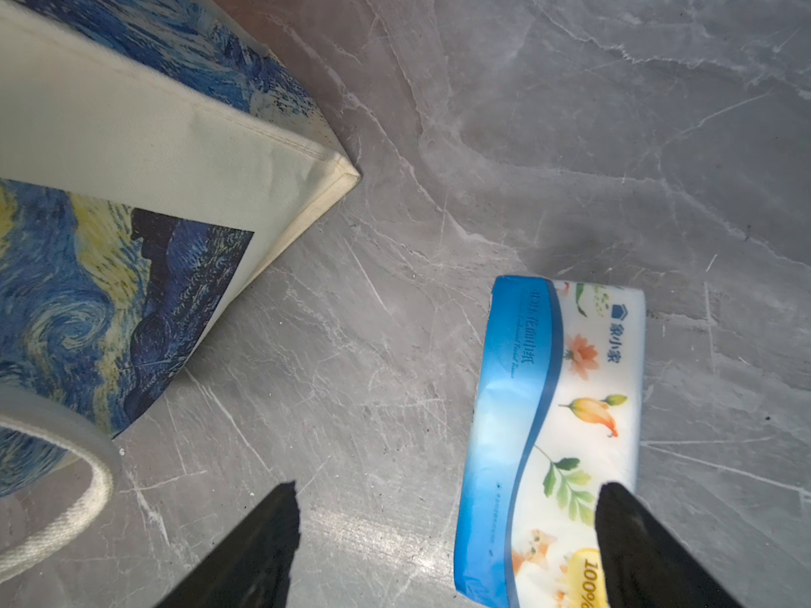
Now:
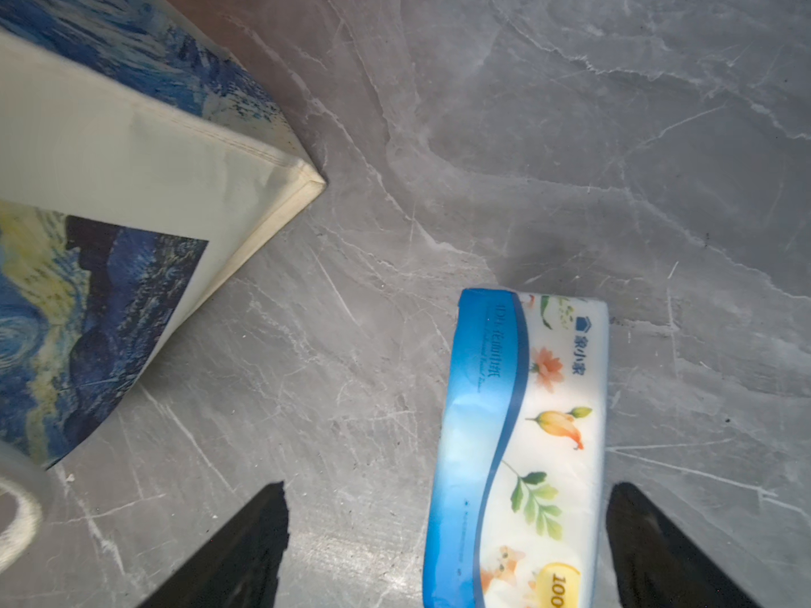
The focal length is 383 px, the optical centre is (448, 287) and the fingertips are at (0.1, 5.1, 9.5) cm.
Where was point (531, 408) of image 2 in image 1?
[564, 394]
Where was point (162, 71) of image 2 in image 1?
[214, 70]
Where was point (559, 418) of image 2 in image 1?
[594, 405]
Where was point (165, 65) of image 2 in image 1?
[216, 64]
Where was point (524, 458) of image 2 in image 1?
[556, 444]
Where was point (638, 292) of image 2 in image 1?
[674, 284]
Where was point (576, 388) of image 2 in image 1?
[611, 376]
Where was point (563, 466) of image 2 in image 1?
[596, 452]
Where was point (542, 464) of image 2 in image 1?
[575, 450]
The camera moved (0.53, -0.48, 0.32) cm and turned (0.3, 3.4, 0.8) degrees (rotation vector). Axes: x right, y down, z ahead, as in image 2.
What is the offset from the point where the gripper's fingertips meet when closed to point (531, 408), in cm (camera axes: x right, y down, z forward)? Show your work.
In image 1: (564, 394)
Lens distortion: small, but non-square pixels can throw off triangulation
Depth ≈ 16.1 cm
Right of the camera ≈ 3.5 cm
Down from the camera ≈ 4.7 cm
Offset = (right, down, depth) - fingertips = (3.5, 4.7, 16.1) - (0.1, 5.1, 9.5) = (3.4, -0.4, 6.6) cm
Between the fingers? no
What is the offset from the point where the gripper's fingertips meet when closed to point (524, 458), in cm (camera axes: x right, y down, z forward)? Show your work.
In image 1: (556, 444)
Lens distortion: small
With the camera's turn undone = (556, 444) rotated by (-0.3, -3.4, -0.8) degrees = (534, 443)
Disparity in y = 443 - 458 = -15 px
Pixels from centre = 443 - 287 = 156 px
Depth = (focal length × move down - pixels from centre × move ahead) / disparity = (383 × (-0.48) - 156 × 0.32) / (-15) = (-183.84 - 49.92) / (-15) = -233.76 / (-15) = 15.6 cm
Right of the camera ≈ 3.1 cm
Down from the camera ≈ 6.5 cm
Offset = (right, down, depth) - fingertips = (3.1, 6.5, 15.6) - (0.1, 5.1, 9.5) = (3.0, 1.4, 6.1) cm
Between the fingers? no
